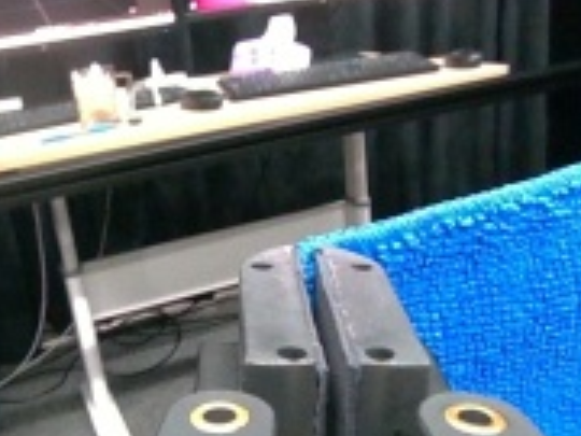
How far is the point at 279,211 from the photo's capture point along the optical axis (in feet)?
7.283

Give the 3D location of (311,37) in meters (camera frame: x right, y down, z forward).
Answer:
(0.046, -0.429, 1.721)

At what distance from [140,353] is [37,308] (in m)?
0.313

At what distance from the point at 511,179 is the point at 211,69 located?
1.289 m

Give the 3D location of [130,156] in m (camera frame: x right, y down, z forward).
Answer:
(-0.230, -0.087, 0.997)

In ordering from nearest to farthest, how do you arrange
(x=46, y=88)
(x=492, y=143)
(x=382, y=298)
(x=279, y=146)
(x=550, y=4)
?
(x=382, y=298)
(x=279, y=146)
(x=550, y=4)
(x=46, y=88)
(x=492, y=143)

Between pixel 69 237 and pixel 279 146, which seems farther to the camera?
pixel 69 237

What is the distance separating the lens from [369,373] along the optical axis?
0.255 feet

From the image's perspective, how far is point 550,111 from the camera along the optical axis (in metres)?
1.406

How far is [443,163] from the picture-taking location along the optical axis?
250.1 centimetres

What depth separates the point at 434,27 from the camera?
2.312 m

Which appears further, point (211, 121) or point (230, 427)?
point (211, 121)

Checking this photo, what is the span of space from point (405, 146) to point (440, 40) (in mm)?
353

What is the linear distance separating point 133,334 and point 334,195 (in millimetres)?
782

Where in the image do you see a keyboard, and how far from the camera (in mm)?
(327, 72), 1420 mm

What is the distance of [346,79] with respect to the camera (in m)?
1.378

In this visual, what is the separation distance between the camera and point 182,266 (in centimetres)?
168.1

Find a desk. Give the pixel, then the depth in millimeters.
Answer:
(230,108), 1289 millimeters

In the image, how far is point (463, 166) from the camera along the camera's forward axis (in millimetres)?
2546
